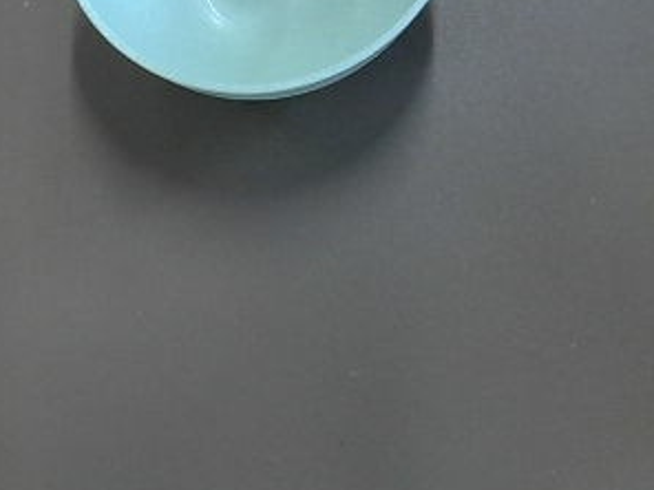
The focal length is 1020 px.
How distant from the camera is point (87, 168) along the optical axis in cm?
38.4

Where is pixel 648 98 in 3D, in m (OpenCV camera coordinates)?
(0.112, -0.052, 0.378)

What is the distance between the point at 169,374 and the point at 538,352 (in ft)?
0.43

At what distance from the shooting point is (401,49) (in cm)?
38.5

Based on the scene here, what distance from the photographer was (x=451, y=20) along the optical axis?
0.39 meters

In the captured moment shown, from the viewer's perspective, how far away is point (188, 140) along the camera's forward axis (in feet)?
1.26

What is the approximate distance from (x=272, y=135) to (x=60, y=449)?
0.14 m

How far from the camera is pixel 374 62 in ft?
1.26

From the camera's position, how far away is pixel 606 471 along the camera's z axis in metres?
0.36

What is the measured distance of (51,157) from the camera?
15.17 inches

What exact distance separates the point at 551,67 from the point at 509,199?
0.05 m

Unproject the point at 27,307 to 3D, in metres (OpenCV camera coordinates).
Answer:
(-0.113, 0.024, 0.377)

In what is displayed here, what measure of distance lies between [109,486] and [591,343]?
178mm

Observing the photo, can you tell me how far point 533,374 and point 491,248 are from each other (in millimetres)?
46

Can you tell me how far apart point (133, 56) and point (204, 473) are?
15.0 cm

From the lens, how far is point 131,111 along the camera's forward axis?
387mm

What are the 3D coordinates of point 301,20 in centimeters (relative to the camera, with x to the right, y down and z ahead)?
(-1.0, -8.2, 37.9)

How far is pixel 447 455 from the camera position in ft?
1.19
